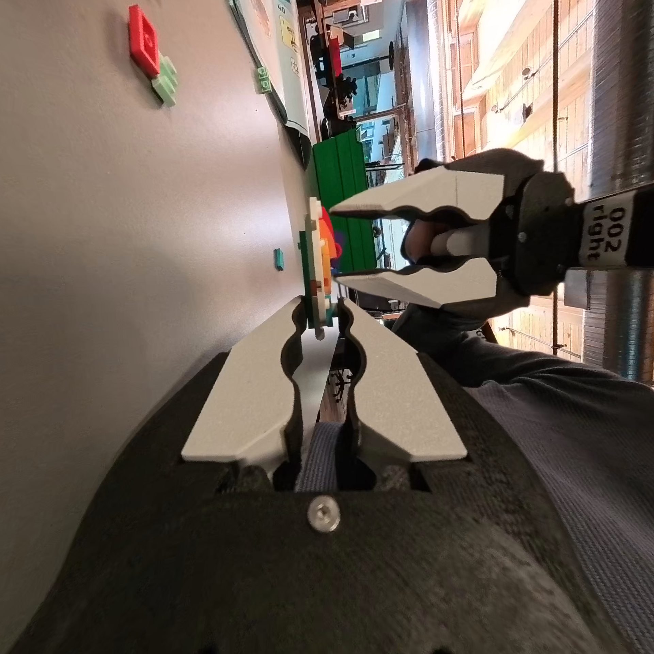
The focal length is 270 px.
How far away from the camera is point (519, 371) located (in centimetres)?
34.1

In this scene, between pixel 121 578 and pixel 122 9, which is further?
pixel 122 9

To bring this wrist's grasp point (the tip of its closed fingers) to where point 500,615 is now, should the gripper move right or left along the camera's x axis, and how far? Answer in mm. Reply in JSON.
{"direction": "right", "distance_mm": 25}

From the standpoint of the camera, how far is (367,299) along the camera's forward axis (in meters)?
2.237

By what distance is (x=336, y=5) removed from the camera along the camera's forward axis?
16.337ft

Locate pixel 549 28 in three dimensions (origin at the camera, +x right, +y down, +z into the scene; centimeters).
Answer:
(266.9, -358.9, 329.4)

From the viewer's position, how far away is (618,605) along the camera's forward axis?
0.427 feet

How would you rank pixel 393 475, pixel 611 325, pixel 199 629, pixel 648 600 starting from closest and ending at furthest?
1. pixel 199 629
2. pixel 393 475
3. pixel 648 600
4. pixel 611 325

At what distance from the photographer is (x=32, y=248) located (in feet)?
0.178

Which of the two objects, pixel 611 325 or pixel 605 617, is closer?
pixel 605 617

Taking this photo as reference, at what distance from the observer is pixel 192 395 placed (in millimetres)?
78

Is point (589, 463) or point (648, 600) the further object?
point (589, 463)

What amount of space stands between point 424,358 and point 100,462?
9.2 centimetres

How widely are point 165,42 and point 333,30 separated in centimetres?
691.3

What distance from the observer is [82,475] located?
58 millimetres

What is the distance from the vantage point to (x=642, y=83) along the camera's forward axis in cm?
172.9

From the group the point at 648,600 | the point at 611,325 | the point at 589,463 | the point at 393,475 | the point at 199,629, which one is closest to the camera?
the point at 199,629

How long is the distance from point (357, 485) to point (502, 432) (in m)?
0.151

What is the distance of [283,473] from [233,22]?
0.992ft

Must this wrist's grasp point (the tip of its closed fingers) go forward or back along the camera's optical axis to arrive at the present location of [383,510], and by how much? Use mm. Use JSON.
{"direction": "back", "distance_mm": 102}

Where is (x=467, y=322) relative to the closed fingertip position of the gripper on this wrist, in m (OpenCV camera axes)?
(0.135, 0.010, 0.112)

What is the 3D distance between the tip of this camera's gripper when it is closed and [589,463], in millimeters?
235

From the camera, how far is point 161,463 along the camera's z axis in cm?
6.2

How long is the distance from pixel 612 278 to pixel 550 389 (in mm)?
2629

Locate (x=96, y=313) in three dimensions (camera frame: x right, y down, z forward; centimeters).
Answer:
(-5.5, -0.3, 6.6)

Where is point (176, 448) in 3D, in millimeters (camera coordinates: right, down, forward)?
(-36, 29, 65)

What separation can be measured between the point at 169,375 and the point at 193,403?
0.018m
